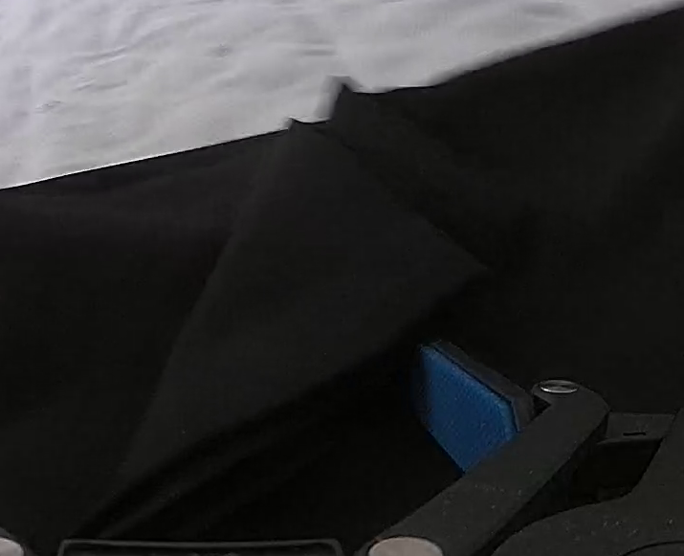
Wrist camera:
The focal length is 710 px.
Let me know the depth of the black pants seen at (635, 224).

Approximately 17.7 cm.

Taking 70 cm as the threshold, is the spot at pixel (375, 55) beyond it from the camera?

No

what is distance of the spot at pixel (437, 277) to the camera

That's 16.0 cm.

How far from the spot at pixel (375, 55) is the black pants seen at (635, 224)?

Estimated: 14.9 cm.

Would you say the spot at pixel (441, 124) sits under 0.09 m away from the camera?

No

